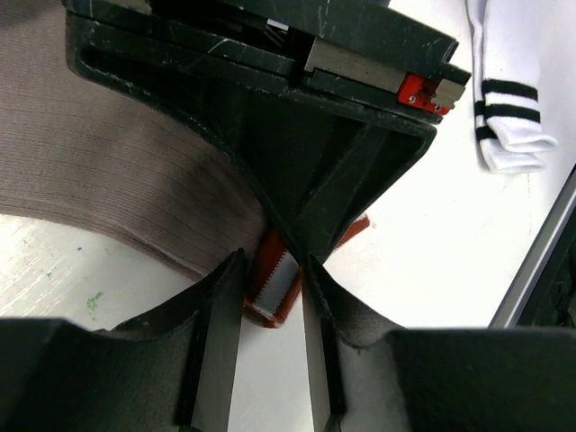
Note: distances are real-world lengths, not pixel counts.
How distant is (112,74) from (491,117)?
24.8 centimetres

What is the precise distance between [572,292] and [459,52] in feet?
0.76

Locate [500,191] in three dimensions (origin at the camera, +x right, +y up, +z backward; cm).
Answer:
(16.4, 2.1, -26.7)

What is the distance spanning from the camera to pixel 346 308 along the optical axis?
0.09 m

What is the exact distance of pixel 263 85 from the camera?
0.277 feet

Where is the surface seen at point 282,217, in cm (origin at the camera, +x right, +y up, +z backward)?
(-0.2, 0.0, -13.0)

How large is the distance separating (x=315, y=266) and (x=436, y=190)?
142 millimetres

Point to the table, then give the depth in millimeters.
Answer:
[432,261], 229 millimeters

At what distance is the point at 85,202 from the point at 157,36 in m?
0.08

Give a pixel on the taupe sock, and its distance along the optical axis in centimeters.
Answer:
(108,180), 13.4 centimeters

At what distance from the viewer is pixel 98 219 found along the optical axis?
13.3cm

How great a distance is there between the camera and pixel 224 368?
98mm

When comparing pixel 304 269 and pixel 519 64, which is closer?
pixel 304 269

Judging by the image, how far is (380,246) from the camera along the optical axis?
0.673 feet

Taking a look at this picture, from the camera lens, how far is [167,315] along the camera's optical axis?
0.08m

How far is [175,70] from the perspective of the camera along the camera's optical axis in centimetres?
7.7

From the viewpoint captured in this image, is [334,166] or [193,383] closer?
[193,383]

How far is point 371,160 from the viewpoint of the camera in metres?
0.12

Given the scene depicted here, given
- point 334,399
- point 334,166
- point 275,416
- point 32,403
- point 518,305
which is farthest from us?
point 518,305
